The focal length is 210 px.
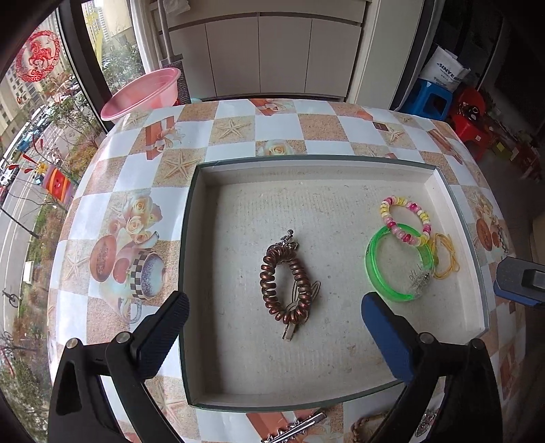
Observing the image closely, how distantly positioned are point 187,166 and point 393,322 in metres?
0.256

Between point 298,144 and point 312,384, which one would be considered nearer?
point 312,384

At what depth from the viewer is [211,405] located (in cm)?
10.4

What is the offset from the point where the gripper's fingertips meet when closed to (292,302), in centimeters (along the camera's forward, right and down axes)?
(3.5, 1.5, 2.2)

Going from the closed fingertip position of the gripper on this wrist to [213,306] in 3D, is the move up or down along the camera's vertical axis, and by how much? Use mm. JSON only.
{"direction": "down", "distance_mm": 27}

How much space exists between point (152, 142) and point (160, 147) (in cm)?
2.4

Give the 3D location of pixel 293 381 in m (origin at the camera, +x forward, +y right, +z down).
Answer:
(0.139, 0.015, 0.119)

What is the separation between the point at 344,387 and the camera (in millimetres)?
134

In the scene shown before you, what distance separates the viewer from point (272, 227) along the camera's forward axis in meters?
0.196

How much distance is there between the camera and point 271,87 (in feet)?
3.652

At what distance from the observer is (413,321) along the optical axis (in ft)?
0.508

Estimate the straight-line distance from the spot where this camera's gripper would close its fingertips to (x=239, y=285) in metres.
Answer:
0.052

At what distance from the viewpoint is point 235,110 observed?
0.946ft

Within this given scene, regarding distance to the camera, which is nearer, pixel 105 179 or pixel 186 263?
pixel 186 263

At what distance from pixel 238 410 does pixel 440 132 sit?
1.781 feet

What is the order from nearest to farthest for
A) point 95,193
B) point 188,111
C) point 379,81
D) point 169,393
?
1. point 169,393
2. point 95,193
3. point 188,111
4. point 379,81

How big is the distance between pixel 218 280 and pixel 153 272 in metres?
0.068

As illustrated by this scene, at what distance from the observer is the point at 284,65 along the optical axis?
0.963 metres

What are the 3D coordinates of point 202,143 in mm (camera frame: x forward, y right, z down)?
(252, -96, -120)

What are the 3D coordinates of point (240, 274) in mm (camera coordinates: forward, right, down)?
(177, -29, 35)

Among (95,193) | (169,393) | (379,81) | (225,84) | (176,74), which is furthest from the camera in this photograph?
(225,84)

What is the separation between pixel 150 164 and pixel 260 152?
5.74 inches

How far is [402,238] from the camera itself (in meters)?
0.165

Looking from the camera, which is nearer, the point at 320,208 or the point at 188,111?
the point at 320,208

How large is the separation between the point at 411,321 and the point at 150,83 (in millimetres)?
1212

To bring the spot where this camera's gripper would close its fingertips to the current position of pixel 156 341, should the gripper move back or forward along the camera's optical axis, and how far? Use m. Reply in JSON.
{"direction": "back", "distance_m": 0.062}

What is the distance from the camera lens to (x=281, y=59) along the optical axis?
925 millimetres
